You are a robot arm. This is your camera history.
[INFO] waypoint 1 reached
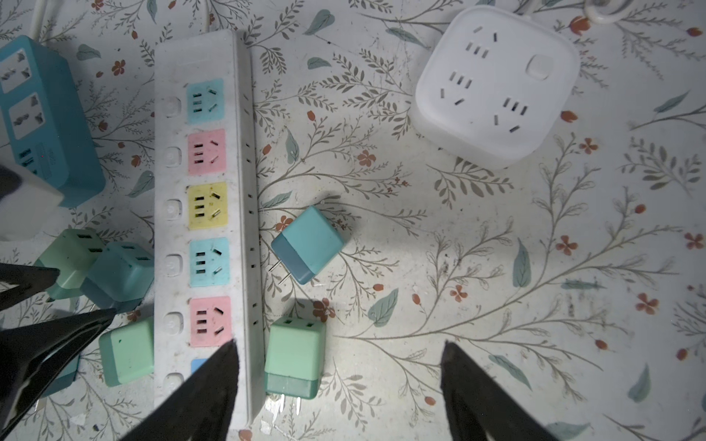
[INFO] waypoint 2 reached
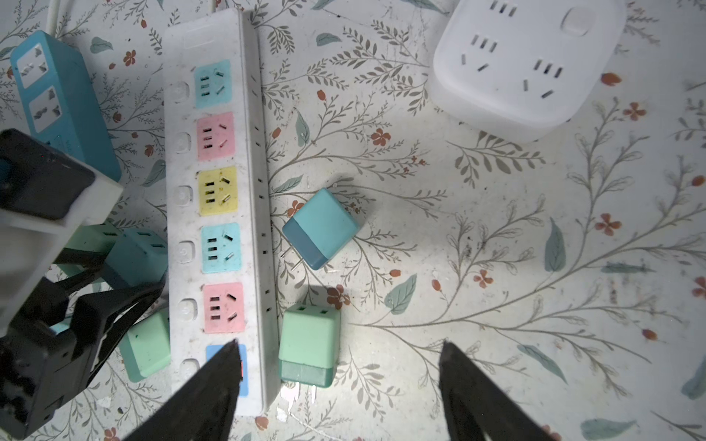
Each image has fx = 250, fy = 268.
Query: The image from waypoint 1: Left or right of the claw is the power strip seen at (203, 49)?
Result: I'm going with left.
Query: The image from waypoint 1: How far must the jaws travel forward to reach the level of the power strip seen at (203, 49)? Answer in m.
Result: 0.192 m.
